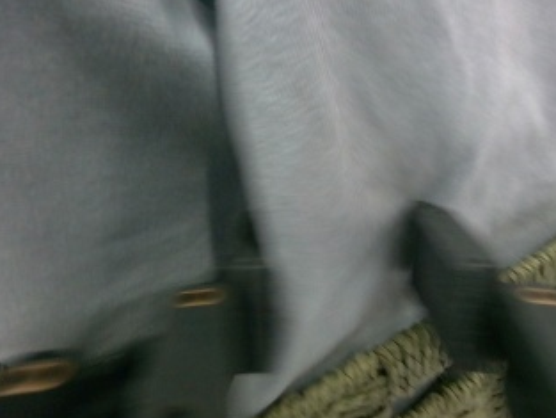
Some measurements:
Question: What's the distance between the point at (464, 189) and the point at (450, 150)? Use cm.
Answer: My estimate is 1.1cm.

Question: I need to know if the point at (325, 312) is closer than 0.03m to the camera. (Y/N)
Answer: N.

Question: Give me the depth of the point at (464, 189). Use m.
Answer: Estimated at 0.088m.

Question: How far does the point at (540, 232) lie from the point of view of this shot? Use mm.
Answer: Its depth is about 103mm.

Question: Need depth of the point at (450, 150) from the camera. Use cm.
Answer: Approximately 8.4cm.

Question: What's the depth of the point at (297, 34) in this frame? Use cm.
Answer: Somewhere near 6.6cm.

